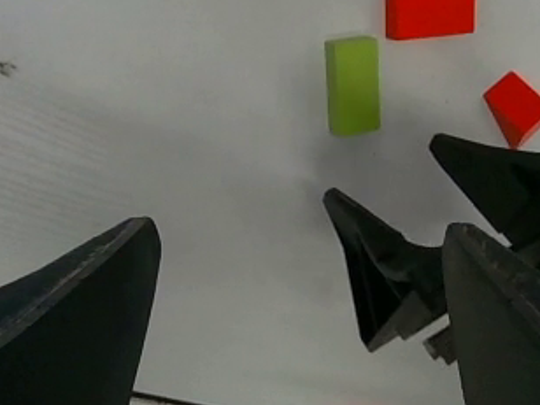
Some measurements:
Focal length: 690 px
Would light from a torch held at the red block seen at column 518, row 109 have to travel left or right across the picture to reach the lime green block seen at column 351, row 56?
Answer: Left
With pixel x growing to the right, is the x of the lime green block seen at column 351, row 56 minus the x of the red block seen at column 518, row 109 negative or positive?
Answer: Negative
